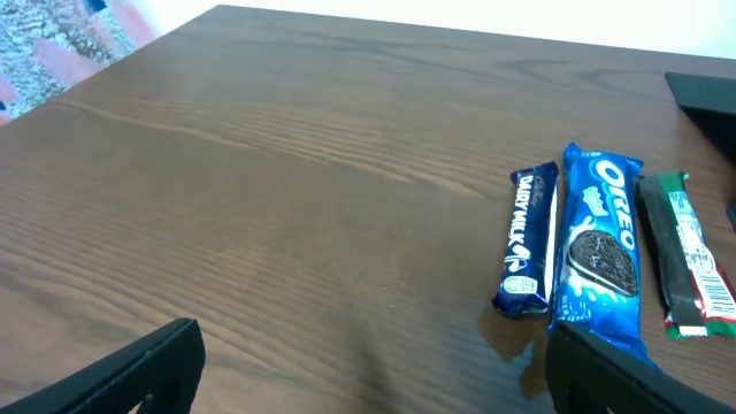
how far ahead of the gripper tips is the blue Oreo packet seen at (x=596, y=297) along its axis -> ~8.9 cm
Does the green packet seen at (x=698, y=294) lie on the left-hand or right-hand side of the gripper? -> right
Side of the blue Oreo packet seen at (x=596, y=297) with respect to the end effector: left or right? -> right
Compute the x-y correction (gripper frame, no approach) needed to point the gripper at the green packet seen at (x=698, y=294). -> right: 19.5 cm; down: 7.1 cm
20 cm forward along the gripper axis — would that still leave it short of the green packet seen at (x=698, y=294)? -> no
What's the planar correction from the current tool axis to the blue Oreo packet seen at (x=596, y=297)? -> right: 12.3 cm; down: 6.0 cm
